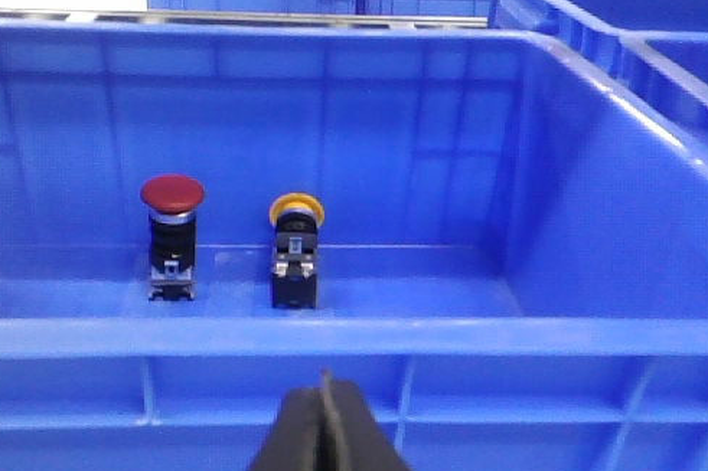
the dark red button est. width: 3.7 centimeters
